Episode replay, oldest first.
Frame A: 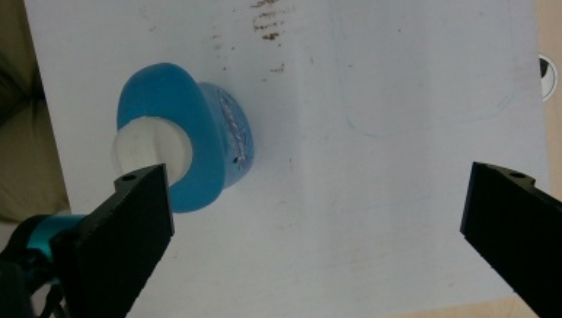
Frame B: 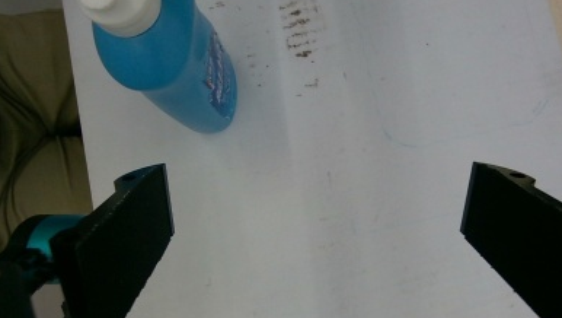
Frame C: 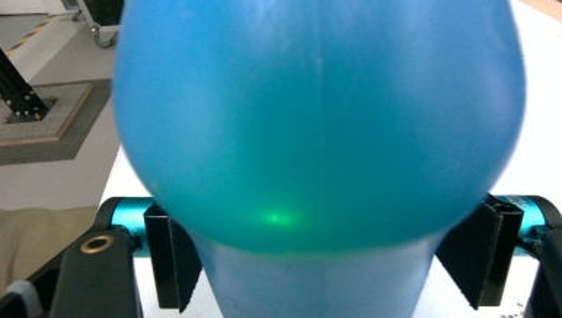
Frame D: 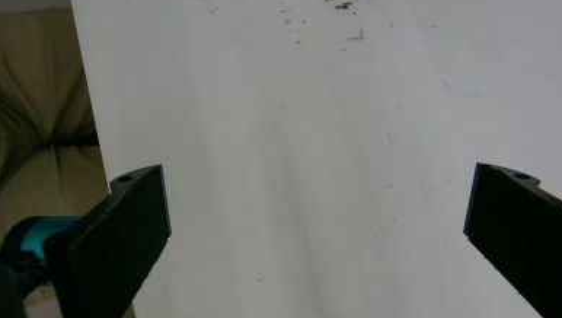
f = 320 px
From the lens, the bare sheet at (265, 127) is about 10.6 in away.
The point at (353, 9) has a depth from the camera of 11.4 in.
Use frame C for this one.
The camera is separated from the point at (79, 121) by 57.0 in.
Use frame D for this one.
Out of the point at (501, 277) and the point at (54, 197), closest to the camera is the point at (501, 277).
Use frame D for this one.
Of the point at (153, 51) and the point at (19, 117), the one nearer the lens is the point at (153, 51).
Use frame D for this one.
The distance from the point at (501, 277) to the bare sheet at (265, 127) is 9.0 in.
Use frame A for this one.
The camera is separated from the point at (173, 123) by 5.9 in.
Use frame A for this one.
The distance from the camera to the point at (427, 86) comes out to 12.6 in.
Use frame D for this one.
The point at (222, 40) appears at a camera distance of 11.1 in.
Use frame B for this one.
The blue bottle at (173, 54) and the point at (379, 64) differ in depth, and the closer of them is the blue bottle at (173, 54).
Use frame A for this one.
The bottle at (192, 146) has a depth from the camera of 6.2 in.
